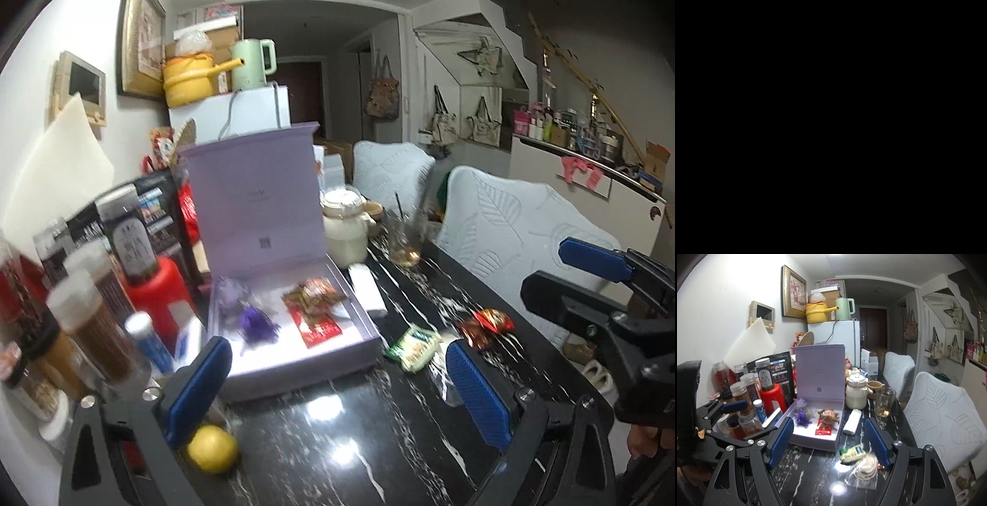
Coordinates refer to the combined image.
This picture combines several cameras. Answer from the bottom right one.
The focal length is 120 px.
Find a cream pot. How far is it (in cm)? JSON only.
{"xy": [856, 395], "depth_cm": 47.9}
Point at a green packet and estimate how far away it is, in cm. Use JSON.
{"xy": [852, 452], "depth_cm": 31.0}
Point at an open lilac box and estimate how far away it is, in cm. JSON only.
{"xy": [820, 442], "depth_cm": 32.8}
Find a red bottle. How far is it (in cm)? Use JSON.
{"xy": [772, 397], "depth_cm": 41.7}
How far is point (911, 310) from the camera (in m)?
1.509
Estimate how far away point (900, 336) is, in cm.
261.5
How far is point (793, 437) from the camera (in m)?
0.349
